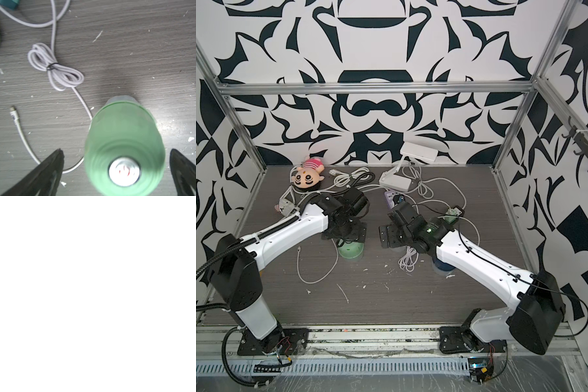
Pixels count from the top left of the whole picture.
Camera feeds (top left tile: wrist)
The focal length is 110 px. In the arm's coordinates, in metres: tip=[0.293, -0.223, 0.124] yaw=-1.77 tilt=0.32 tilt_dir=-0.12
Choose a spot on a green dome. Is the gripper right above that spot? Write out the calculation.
Green dome: at (123, 144)
Going straight down, the gripper lands at: (113, 156)
Gap right in the image ≈ 0.008 m
Gap up in the image ≈ 0.015 m
Image right, in the arm's axes = (cos(yaw), sin(yaw)) = (cos(-1.77), sin(-1.77)) = (-0.198, -0.980)
Image up, in the arm's axes = (-sin(yaw), cos(yaw)) = (0.980, -0.198)
Move = gap right * image right + gap up * image up = 0.008 * (-0.198, -0.980) + 0.015 * (0.980, -0.198) = (0.013, -0.011) m
New position = tip + move = (0.293, -0.223) + (0.013, -0.011) = (0.306, -0.234) m
Distance to move = sqrt(0.013^2 + (-0.011)^2) = 0.017 m
Lined up (within 0.02 m)? 0.017 < 0.02, so yes
